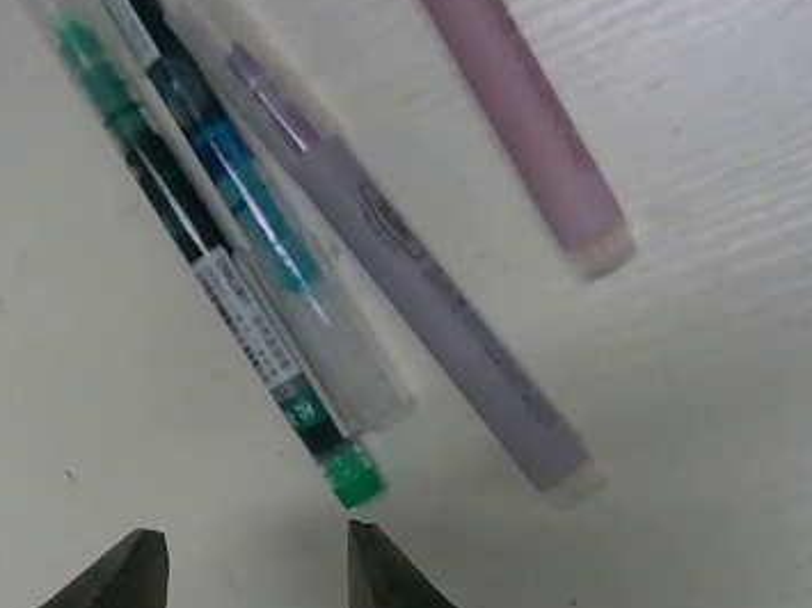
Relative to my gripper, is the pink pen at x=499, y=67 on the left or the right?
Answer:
It's right for the pink pen at x=499, y=67.
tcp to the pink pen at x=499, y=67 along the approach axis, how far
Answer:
Still 62 millimeters.
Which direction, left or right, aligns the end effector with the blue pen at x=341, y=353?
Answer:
Right, that's it.
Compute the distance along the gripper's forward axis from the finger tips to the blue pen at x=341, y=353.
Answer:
Roughly 47 millimeters ahead of the tips.
